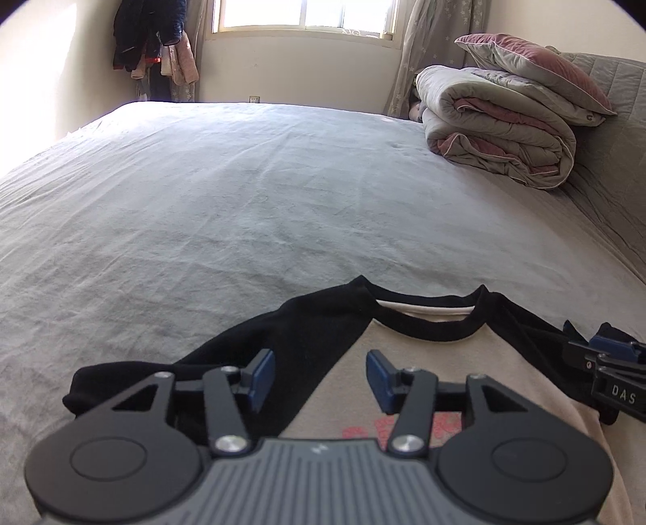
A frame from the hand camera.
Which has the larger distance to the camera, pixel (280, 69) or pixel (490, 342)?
Pixel (280, 69), it's more distant.
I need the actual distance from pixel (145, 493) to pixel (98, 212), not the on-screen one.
The distance is about 50.2 cm.
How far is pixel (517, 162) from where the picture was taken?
Around 70.7 cm.
